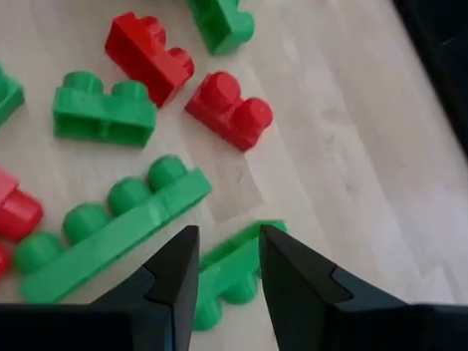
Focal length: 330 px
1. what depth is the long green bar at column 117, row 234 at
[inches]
7.5 inches or so.
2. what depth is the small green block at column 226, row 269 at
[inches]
8.3 inches or so.
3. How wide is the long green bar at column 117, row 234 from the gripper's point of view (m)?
Maybe 0.020 metres.
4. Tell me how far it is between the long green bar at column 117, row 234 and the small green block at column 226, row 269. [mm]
About 73 millimetres apart.
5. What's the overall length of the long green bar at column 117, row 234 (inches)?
It's 5.0 inches long.
